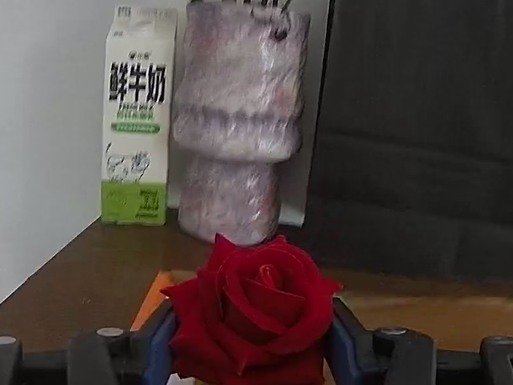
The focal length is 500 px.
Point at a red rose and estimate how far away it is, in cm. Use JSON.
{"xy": [255, 311], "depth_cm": 12.6}
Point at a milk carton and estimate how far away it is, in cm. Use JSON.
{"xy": [141, 42], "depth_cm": 48.4}
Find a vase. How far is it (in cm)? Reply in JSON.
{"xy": [236, 107], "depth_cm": 45.6}
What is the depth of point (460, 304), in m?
0.295
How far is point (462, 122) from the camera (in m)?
0.445
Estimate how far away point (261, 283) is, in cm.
13.0
